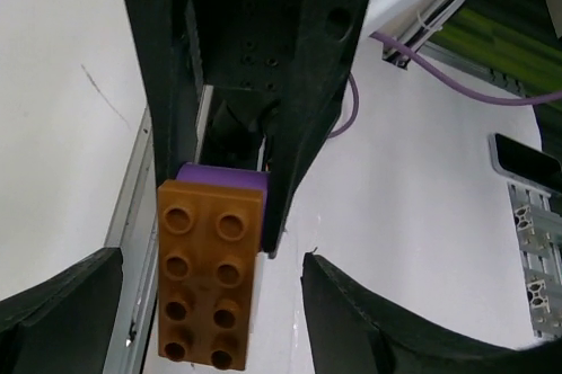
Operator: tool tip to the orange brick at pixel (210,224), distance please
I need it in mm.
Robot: 18 millimetres
